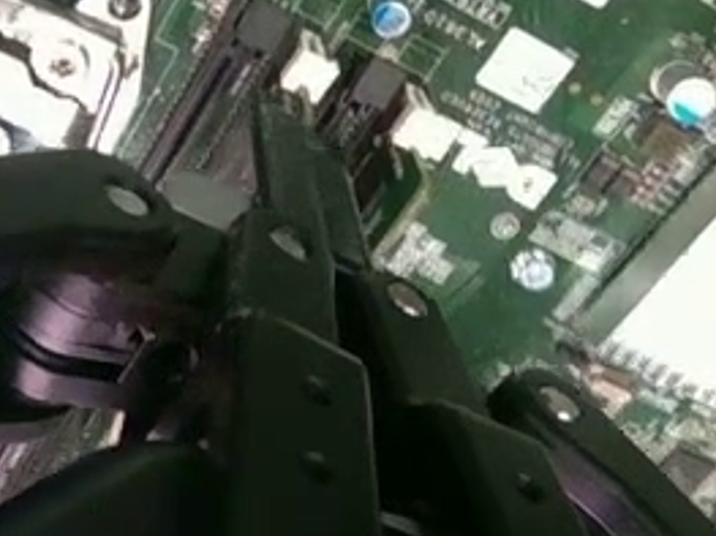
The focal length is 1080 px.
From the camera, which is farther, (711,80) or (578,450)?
(711,80)

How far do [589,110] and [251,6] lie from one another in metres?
0.07

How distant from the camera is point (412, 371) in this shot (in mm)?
119

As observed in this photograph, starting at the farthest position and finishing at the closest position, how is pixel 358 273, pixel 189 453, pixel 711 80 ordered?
pixel 711 80
pixel 358 273
pixel 189 453

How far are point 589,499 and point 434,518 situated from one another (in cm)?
2.4

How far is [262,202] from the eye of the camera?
14.1 centimetres

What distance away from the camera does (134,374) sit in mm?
117

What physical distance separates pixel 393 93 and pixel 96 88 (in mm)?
51

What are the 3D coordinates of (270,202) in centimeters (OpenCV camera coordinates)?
(-1.1, -0.9, 14.0)

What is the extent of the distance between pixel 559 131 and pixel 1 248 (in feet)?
0.41

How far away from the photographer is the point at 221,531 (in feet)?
0.25

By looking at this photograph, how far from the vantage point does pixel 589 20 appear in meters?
0.19

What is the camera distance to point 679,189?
0.21 m

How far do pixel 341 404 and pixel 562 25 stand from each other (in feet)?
0.36

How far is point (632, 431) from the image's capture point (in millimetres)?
242

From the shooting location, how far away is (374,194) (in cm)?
17.8

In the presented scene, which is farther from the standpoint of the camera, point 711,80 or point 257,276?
point 711,80

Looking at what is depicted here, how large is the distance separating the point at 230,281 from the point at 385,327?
0.02 meters

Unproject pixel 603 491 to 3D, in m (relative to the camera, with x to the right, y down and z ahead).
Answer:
(0.025, 0.023, 0.118)

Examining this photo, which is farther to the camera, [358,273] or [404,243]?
[404,243]

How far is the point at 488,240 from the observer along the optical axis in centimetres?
21.1

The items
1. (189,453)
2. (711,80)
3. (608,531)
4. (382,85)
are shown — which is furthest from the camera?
(711,80)

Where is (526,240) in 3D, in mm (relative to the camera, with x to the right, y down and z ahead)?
(31, -5, 212)
